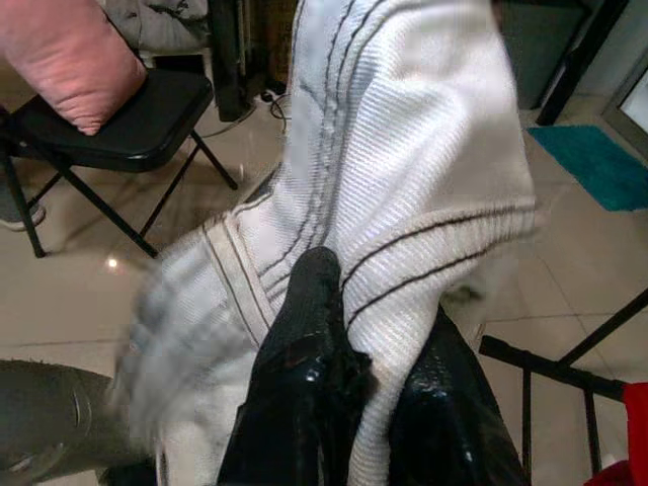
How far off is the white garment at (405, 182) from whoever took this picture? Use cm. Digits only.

7.2

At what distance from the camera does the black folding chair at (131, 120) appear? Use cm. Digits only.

87.5

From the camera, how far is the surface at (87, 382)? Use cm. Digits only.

37.3

